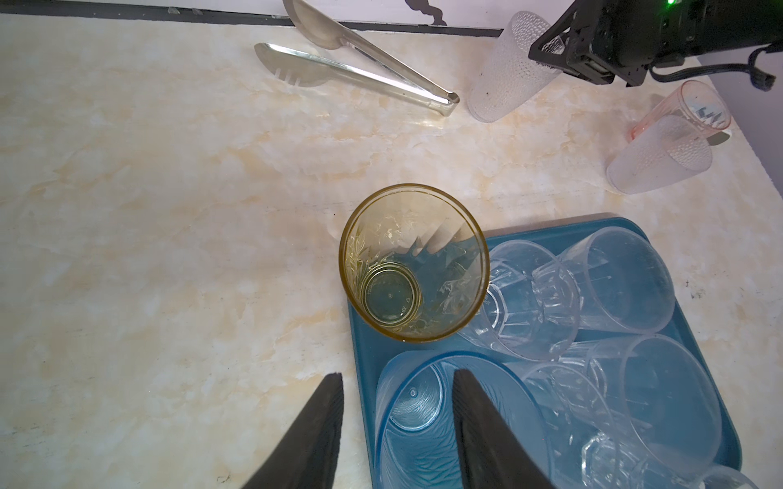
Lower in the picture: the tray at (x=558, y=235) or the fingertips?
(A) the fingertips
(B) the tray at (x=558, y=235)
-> (A)
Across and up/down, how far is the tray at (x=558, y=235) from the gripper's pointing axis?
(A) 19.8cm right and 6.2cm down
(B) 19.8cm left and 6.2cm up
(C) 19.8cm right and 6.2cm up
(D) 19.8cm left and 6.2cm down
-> (A)
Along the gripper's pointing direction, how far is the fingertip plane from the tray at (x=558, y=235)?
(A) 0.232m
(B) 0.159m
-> (A)
